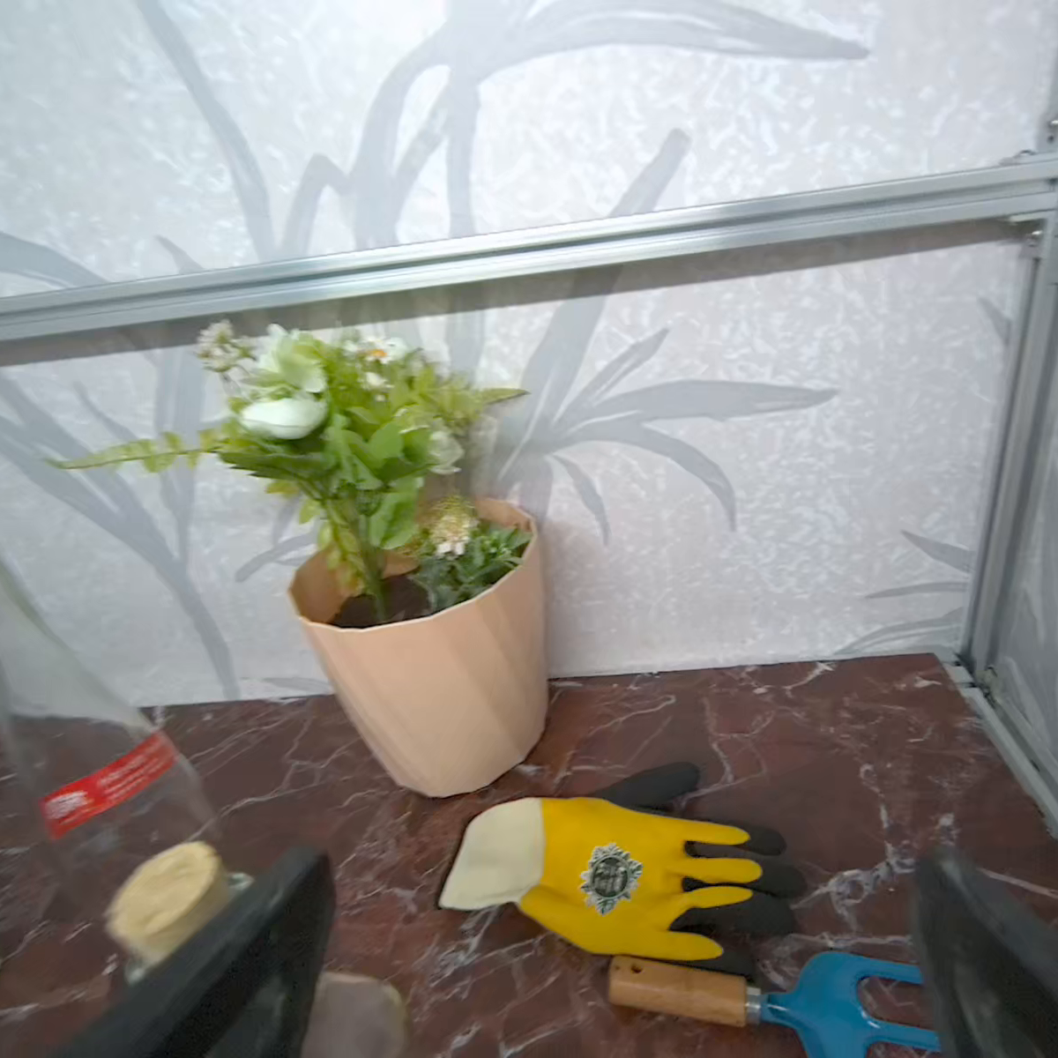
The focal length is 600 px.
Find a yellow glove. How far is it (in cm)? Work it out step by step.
Pixel: (616, 869)
Edge pixels: (466, 831), (802, 883)
Size in the image = √((802 - 466)² + (883 - 831)²) = 340 px
Physical size ≈ 24.4 cm
Depth = focal length · physical size / size in the image = 600 · 24.4 / 340 = 43.1 cm
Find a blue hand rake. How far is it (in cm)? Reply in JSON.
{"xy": [798, 1008], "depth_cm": 33.8}
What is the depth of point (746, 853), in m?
0.398
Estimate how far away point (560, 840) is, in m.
0.433
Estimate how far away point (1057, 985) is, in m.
0.066
